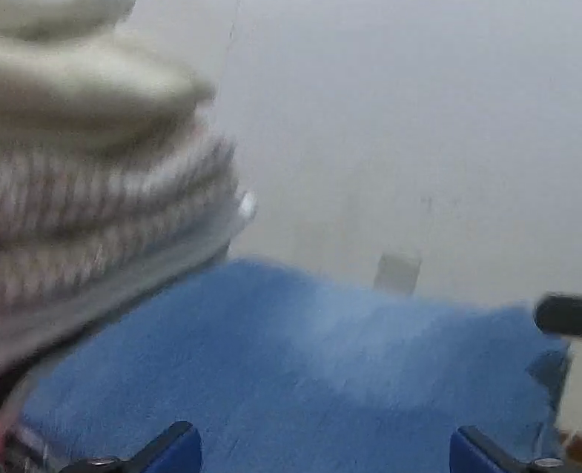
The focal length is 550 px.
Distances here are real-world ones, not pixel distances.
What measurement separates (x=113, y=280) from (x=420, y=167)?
927 mm

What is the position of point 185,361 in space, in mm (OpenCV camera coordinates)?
(-41, 47, 209)

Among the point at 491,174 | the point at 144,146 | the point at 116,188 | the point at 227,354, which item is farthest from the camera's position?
the point at 491,174

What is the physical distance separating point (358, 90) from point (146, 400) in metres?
1.025

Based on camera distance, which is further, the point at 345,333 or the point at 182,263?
the point at 182,263

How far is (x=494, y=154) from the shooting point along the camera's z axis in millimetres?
1068

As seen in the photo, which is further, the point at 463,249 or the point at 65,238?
the point at 463,249

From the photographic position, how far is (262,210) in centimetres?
122.9

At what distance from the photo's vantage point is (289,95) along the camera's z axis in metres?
1.166

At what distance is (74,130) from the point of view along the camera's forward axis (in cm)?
24.3

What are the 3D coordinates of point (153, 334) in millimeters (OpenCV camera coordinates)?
(-56, 39, 217)

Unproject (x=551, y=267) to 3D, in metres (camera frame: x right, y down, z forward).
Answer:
(0.542, 0.054, 1.073)

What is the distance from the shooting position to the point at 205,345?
224 millimetres

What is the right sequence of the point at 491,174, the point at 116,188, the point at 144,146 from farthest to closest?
1. the point at 491,174
2. the point at 144,146
3. the point at 116,188

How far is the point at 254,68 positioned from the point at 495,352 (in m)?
1.029

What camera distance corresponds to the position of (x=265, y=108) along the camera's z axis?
118.6 cm

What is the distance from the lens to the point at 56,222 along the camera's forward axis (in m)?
0.240

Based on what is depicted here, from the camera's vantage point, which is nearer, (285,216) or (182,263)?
(182,263)

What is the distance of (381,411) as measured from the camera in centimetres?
20.1

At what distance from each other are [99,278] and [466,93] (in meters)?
0.966

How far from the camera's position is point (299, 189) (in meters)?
1.197

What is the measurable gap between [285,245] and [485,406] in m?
1.022

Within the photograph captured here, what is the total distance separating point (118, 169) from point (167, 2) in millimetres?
1086
